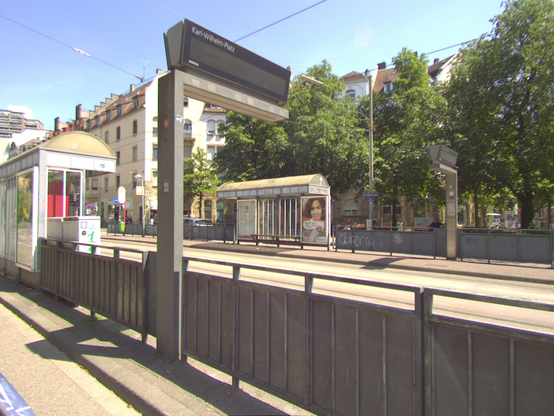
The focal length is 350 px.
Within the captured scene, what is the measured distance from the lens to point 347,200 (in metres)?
43.7

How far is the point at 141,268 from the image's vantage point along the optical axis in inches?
396

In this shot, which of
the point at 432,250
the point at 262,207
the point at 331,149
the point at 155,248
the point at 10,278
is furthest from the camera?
the point at 331,149

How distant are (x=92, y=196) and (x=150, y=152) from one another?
15574 mm

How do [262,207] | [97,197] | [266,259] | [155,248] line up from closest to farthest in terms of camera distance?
[266,259], [262,207], [155,248], [97,197]

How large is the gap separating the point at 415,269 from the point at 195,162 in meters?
39.3

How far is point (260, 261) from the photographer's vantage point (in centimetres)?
1170

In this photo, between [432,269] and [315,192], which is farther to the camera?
[315,192]

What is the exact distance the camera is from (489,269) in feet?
28.8

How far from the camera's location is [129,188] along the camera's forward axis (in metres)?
46.1

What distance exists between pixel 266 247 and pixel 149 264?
5.63 metres

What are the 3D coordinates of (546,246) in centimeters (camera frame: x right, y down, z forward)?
(701, 97, 916)

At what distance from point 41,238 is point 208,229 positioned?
1232cm

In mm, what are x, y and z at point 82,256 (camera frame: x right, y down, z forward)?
(-2672, 642, 4697)

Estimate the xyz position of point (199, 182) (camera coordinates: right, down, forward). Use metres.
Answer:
(-9.26, -2.99, 41.14)

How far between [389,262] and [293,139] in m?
17.4

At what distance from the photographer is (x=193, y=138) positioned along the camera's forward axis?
4505 centimetres

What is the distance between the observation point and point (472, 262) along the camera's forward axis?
9980 millimetres

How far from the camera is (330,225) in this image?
13384mm

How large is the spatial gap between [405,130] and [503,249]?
12214 mm

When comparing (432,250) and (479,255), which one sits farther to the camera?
(432,250)

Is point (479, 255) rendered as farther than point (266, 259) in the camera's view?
No

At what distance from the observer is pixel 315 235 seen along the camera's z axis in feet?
45.2
